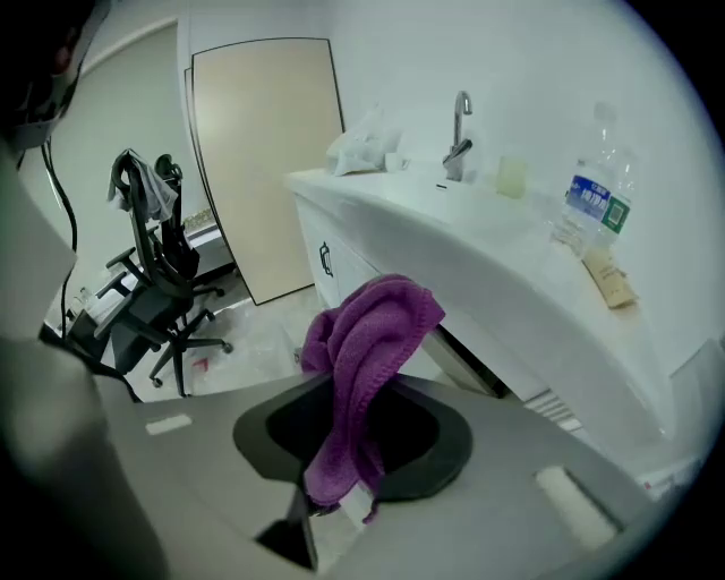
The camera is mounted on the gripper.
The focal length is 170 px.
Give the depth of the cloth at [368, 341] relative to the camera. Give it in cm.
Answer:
9.1 cm.
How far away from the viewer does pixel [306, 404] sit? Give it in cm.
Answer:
7.1 cm.
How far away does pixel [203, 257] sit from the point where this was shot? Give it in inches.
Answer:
50.6 in.
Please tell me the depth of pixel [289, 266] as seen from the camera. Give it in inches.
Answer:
44.9 in.
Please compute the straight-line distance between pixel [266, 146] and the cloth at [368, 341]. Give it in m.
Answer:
1.194 m.
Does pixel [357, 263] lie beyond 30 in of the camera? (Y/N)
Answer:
N.
